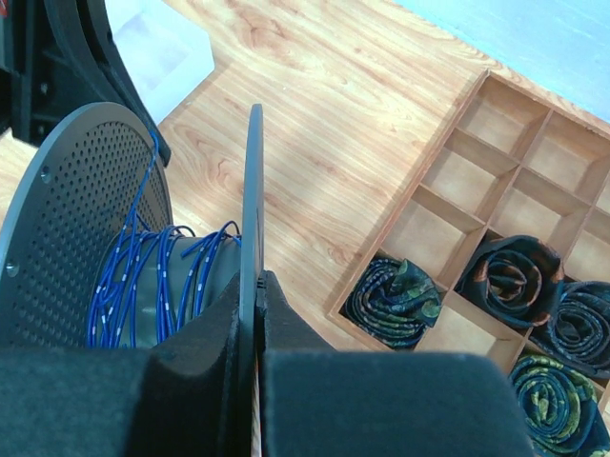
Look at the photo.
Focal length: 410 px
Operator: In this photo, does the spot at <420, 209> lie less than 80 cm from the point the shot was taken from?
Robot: Yes.
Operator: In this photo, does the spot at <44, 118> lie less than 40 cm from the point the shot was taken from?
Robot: Yes.
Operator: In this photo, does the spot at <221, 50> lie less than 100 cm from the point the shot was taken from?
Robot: Yes.
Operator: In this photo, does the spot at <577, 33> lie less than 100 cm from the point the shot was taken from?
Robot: Yes.
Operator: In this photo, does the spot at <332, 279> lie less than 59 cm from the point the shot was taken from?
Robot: Yes.
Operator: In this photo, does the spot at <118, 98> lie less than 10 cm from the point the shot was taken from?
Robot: No.
